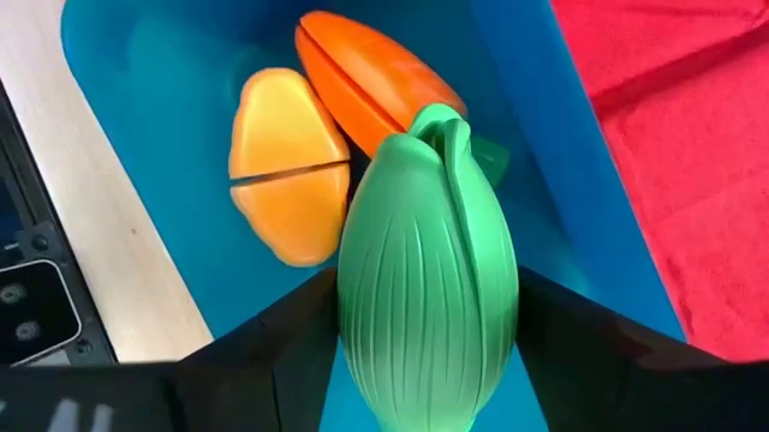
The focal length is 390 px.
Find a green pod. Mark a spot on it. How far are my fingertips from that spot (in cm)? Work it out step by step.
Where the fingertips would meet: at (430, 282), depth ≈ 10.9 cm
Green pod: at (428, 275), depth ≈ 7.8 cm
Forward = object depth − fingertip depth = 7.8 − 10.9 = -3.1 cm
Right of the fingertips ≈ -0.3 cm
Down from the fingertips ≈ -0.7 cm
Total distance = √(forward² + right² + down²) = √((-3.1)² + (-0.3)² + (-0.7)²) = 3.2 cm
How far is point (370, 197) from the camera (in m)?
0.083
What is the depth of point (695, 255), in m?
0.157
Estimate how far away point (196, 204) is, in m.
0.133
